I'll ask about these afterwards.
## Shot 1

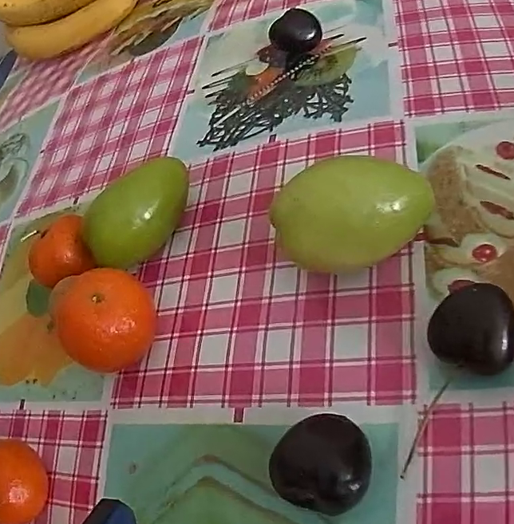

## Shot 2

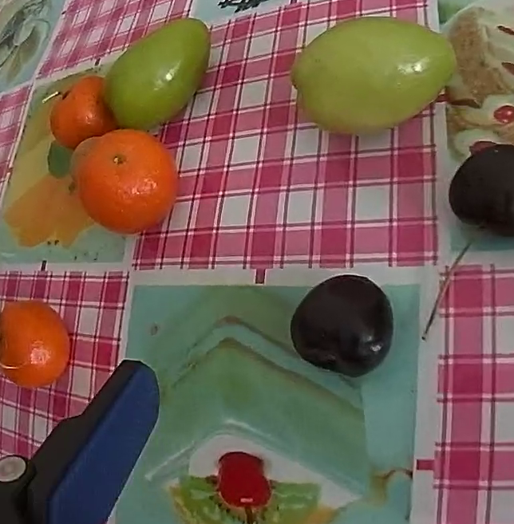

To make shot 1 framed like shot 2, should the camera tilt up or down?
down

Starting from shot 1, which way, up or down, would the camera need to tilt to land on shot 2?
down

